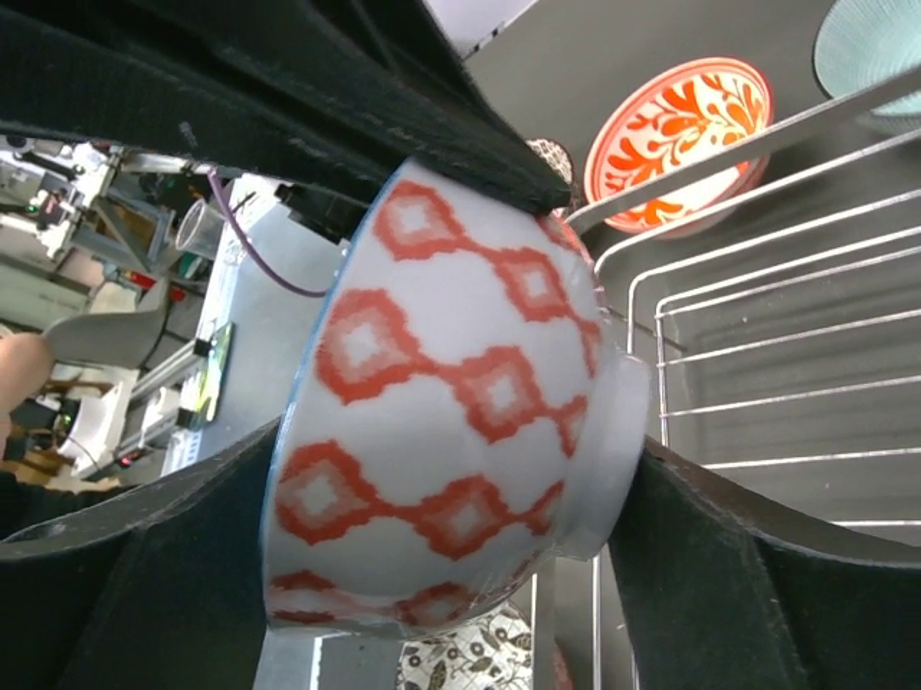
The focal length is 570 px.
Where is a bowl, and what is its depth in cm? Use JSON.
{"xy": [462, 431], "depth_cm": 8.5}
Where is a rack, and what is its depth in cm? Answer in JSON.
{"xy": [785, 319], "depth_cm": 30.8}
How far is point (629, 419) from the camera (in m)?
0.107
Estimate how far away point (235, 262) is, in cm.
94.7
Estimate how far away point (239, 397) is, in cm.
76.1
